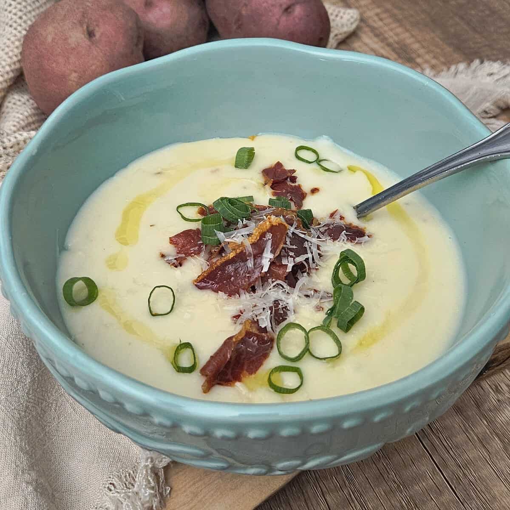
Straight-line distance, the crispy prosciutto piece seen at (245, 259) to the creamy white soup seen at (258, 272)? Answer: 6 mm
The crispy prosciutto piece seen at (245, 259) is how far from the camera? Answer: 315 mm
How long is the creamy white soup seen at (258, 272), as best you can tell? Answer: 131 mm
